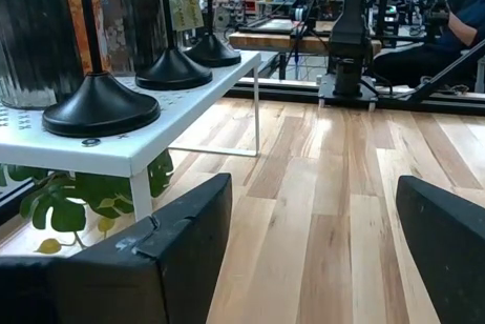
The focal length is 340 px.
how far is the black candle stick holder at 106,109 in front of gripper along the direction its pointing 11.4 cm
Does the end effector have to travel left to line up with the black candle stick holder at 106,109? yes
